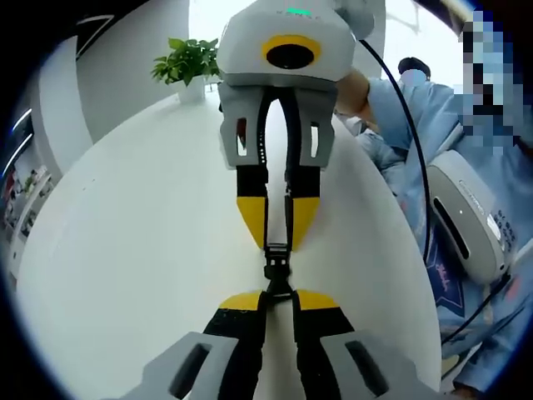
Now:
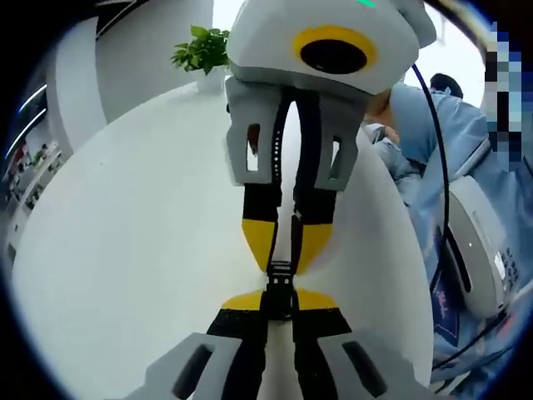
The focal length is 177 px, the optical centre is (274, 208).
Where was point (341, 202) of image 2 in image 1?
[327, 181]
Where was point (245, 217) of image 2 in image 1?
[239, 195]
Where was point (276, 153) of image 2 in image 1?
[260, 140]
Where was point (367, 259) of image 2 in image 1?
[358, 232]
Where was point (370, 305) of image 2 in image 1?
[367, 274]
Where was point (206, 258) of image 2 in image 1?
[206, 248]
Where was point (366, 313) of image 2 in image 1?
[365, 282]
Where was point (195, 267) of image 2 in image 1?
[195, 258]
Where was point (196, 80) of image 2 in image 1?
[178, 92]
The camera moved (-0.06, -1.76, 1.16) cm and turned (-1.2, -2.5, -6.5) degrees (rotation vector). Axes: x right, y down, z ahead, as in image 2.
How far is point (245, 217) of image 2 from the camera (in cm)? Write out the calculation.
Same point in image 1: (239, 195)
Lens distortion: small
Corrected for the turn = (239, 195) rotated by (1.2, 2.5, 6.5) degrees = (249, 188)
Shift in y = 188 - 217 = -29 px
Pixels from centre = 188 - 208 = -20 px
Depth = (focal length * move down - pixels from centre * move ahead) / shift = (177 * (-1.76) - (-20) * 1.16) / (-29) = (-311.52 - (-23.2)) / (-29) = -288.32 / (-29) = 9.9 cm
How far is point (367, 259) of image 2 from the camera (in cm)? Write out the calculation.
Same point in image 1: (358, 232)
Lens distortion: too large to triangulate
Depth by eye ≈ 14.5 cm
